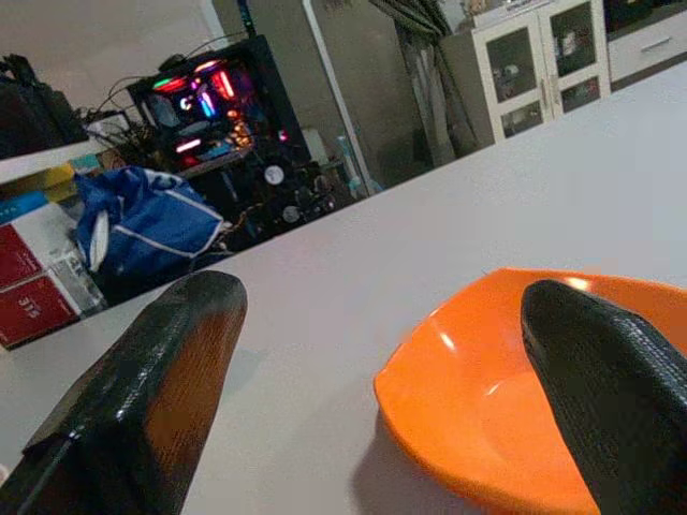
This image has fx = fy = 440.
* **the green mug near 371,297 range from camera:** green mug not visible
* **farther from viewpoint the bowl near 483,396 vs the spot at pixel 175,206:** the spot at pixel 175,206
